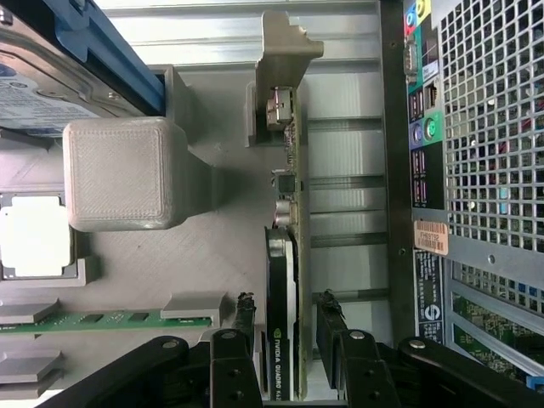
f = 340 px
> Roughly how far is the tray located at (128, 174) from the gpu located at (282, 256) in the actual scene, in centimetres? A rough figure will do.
8
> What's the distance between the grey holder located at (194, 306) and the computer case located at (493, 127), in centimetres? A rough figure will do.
18
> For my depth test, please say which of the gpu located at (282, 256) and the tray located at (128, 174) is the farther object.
gpu
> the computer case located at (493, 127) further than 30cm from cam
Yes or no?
No.
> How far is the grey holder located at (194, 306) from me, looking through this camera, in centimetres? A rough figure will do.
21
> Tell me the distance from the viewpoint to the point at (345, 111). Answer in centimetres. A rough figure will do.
23
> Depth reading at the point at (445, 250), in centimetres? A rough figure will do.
18
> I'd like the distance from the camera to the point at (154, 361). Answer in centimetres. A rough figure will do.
9
